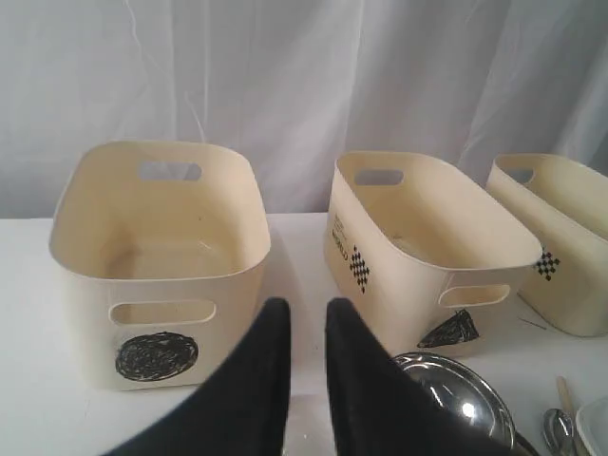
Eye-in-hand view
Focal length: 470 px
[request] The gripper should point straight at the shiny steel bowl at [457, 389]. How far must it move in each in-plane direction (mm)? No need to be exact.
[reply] 135 to the right / 226 down
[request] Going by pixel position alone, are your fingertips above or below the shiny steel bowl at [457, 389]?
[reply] above
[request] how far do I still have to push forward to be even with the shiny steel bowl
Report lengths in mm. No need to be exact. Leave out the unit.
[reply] 235
